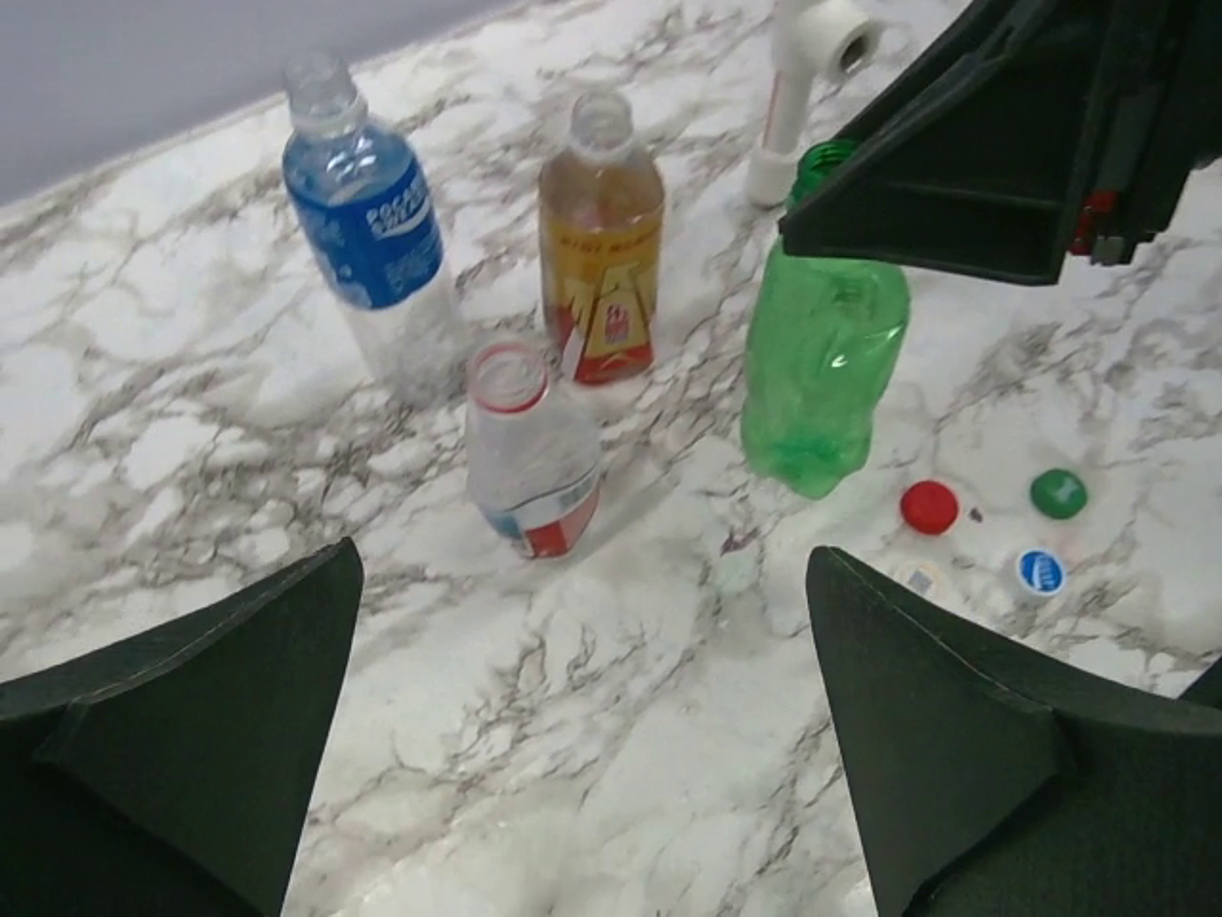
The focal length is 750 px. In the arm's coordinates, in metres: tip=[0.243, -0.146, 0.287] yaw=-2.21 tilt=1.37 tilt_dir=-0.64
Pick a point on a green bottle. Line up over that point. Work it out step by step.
Green bottle: pixel (829, 323)
Spot straight below the gripper: (595, 755)
Offset right in the picture ≈ 0.083 m
Offset up in the picture ≈ 0.118 m
Picture right, in the arm's axes = (cos(yaw), sin(yaw)) = (cos(-2.21), sin(-2.21)) = (-0.597, -0.803)
Picture up, in the arm's axes = (-sin(yaw), cos(yaw)) = (0.803, -0.597)
Move = offset right × picture right + offset up × picture up = 0.083 × (-0.597, -0.803) + 0.118 × (0.803, -0.597) = (0.045, -0.137) m
New position = tip + move = (0.243, -0.146) + (0.045, -0.137) = (0.288, -0.283) m
Length of the move = √(0.045² + (-0.137)²) = 0.144 m
Already lined up (within 0.02 m)? 0.144 ≥ 0.02, so no
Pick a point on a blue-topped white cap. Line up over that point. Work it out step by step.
Blue-topped white cap: pixel (1037, 568)
Spot straight below the gripper: (595, 755)
Offset right in the picture ≈ 0.250 m
Offset up in the picture ≈ 0.098 m
Picture right, in the arm's axes = (cos(yaw), sin(yaw)) = (cos(-2.21), sin(-2.21)) = (-0.597, -0.803)
Picture up, in the arm's axes = (-sin(yaw), cos(yaw)) = (0.803, -0.597)
Move = offset right × picture right + offset up × picture up = 0.250 × (-0.597, -0.803) + 0.098 × (0.803, -0.597) = (-0.071, -0.259) m
New position = tip + move = (0.243, -0.146) + (-0.071, -0.259) = (0.172, -0.405) m
Length of the move = √((-0.071)² + (-0.259)²) = 0.269 m
Already lined up (within 0.02 m)? 0.269 ≥ 0.02, so no
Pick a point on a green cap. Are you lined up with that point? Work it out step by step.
Green cap: pixel (1058, 491)
Spot straight below the gripper: (595, 755)
Offset right in the picture ≈ 0.277 m
Offset up in the picture ≈ 0.147 m
Picture right, in the arm's axes = (cos(yaw), sin(yaw)) = (cos(-2.21), sin(-2.21)) = (-0.597, -0.803)
Picture up, in the arm's axes = (-sin(yaw), cos(yaw)) = (0.803, -0.597)
Move = offset right × picture right + offset up × picture up = 0.277 × (-0.597, -0.803) + 0.147 × (0.803, -0.597) = (-0.047, -0.310) m
New position = tip + move = (0.243, -0.146) + (-0.047, -0.310) = (0.196, -0.456) m
Length of the move = √((-0.047)² + (-0.310)²) = 0.314 m
Lined up (within 0.02 m)? 0.314 ≥ 0.02, so no
